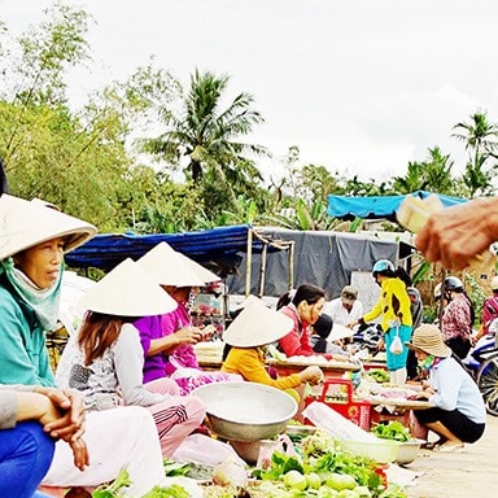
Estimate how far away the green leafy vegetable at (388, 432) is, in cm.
978.9
